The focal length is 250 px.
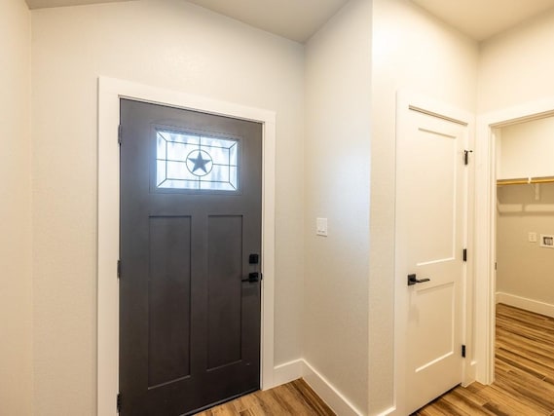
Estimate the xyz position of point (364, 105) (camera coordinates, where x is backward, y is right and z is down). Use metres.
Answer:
(-1.58, 0.56, -0.64)

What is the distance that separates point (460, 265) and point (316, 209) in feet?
4.01

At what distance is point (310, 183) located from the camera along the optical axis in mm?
2104

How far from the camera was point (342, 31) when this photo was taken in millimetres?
1762

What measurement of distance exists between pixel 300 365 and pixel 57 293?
5.89 ft

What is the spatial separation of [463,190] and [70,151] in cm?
267

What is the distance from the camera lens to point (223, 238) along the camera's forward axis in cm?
186

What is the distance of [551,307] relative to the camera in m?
3.15

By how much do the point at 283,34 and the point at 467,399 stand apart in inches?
124

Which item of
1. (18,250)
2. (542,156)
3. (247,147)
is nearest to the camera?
(18,250)

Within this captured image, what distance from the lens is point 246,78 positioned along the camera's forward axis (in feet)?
6.36

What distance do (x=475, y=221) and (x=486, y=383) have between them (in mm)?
1311

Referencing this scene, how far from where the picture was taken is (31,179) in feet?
4.58

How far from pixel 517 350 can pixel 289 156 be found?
300 cm

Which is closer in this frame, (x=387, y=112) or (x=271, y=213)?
(x=387, y=112)

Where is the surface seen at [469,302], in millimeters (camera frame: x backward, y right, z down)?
(-1992, 1572, 768)

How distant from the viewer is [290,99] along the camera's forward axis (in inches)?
83.5

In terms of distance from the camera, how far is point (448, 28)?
186 cm

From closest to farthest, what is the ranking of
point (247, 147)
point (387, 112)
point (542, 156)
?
1. point (387, 112)
2. point (247, 147)
3. point (542, 156)

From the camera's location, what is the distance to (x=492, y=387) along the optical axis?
1.95m

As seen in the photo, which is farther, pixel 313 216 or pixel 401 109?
pixel 313 216

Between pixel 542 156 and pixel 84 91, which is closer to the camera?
pixel 84 91

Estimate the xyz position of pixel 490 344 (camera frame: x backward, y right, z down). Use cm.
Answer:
(-199, 174, 111)
